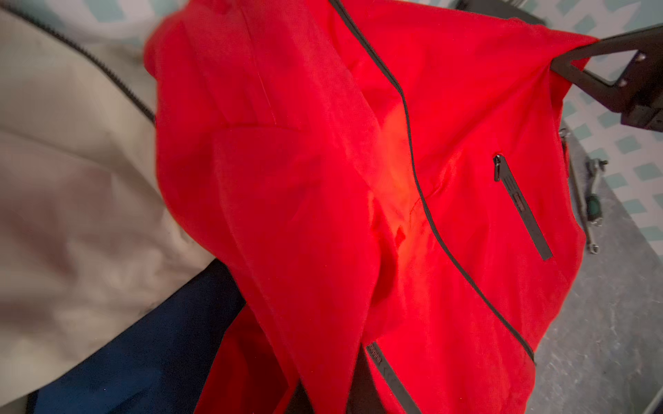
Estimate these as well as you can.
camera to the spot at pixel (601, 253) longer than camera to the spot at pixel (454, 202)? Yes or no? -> Yes
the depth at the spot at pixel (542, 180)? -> Around 0.25 metres
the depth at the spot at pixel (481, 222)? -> Around 0.24 metres
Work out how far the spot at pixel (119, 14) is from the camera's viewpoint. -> Around 0.27 metres
